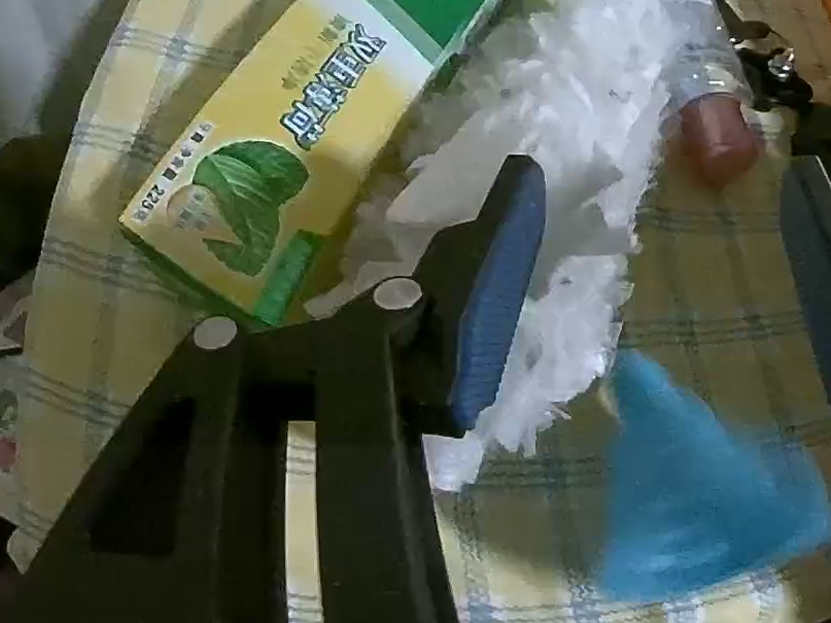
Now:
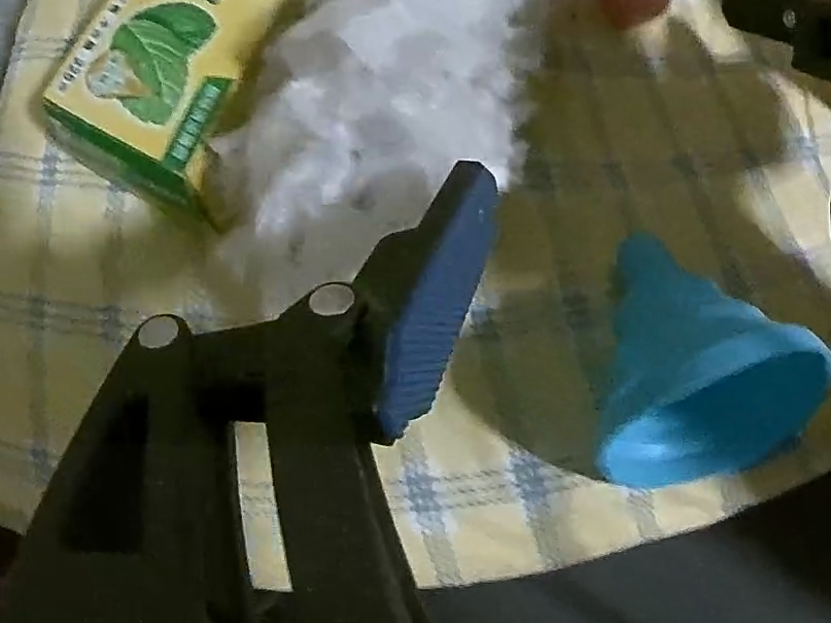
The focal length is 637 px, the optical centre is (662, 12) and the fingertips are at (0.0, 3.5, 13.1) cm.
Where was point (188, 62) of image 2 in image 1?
[279, 211]
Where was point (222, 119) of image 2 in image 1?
[315, 279]
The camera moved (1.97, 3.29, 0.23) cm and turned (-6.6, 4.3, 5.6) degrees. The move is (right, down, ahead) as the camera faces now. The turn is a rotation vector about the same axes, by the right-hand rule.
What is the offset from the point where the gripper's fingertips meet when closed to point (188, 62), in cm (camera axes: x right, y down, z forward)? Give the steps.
In image 1: (279, 211)
Lens distortion: too large to triangulate
Depth by eye ≈ 13.4 cm
Right of the camera ≈ -12.5 cm
Down from the camera ≈ 1.3 cm
From the fingertips = (right, down, depth) - fingertips = (-12.5, 1.3, 13.4) - (0.0, 3.5, 13.1) = (-12.5, -2.2, 0.3) cm
If I closed now, would that point be between the fingertips? no
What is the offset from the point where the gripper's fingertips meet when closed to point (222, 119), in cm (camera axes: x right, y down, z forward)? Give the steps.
In image 1: (315, 279)
Lens distortion: too large to triangulate
Depth by eye ≈ 13.3 cm
Right of the camera ≈ -11.2 cm
Down from the camera ≈ 2.7 cm
From the fingertips = (right, down, depth) - fingertips = (-11.2, 2.7, 13.3) - (0.0, 3.5, 13.1) = (-11.2, -0.8, 0.2) cm
If I closed now, would that point be between the fingertips? no
